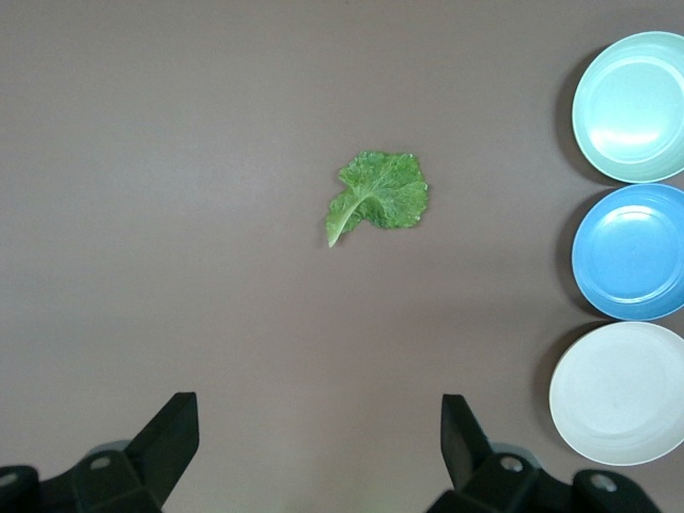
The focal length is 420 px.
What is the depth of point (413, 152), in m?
0.601
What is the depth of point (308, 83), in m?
0.593
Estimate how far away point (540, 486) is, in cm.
10.0
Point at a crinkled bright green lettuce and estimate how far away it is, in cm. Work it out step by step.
Location: (386, 192)
Opposite edges: (330, 203), (424, 179)
Size in pixels = √((424 - 330)² + (203 - 179)²) = 97 px
Actual size ≈ 13.9 cm
Distance = focal length · actual size / size in pixels = 420 · 13.9 / 97 = 60.2 cm
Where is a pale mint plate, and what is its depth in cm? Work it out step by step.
Location: (627, 106)
Opposite edges: (627, 37), (627, 182)
Size in pixels = 182 - 37 = 145 px
Actual size ≈ 19.0 cm
Distance = focal length · actual size / size in pixels = 420 · 19.0 / 145 = 55.0 cm
